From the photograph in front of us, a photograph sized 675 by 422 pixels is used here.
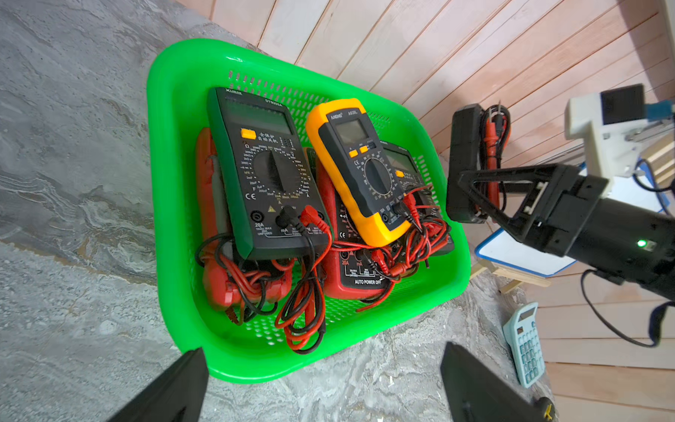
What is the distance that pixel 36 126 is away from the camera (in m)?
0.202

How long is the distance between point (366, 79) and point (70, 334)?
494 mm

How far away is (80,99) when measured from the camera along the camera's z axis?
0.744ft

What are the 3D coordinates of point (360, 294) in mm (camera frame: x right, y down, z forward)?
(22, 76, 246)

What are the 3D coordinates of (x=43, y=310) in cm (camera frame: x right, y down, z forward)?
(-21.6, 6.8, 17.1)

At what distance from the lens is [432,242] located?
0.865ft

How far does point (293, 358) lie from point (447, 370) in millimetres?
114

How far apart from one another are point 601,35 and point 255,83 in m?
0.557

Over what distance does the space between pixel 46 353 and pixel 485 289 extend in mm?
657

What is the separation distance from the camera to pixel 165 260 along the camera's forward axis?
149 millimetres

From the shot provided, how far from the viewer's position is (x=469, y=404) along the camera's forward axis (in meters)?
0.079

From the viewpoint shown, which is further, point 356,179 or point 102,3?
point 102,3

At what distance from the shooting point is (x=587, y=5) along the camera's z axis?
393 mm

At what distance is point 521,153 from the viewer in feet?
2.249

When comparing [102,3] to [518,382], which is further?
[518,382]

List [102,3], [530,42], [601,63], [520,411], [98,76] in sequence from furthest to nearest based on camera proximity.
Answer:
[601,63]
[530,42]
[102,3]
[98,76]
[520,411]

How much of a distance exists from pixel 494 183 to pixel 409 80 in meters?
0.307

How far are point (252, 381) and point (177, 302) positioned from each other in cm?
6.6

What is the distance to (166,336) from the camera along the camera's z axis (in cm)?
20.9

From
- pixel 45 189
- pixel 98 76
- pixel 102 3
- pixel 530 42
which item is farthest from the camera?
pixel 530 42

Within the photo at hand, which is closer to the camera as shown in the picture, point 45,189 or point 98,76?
point 45,189

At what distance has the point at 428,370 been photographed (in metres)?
0.380

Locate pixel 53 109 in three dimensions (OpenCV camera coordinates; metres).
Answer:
(-0.255, -0.086, 0.212)
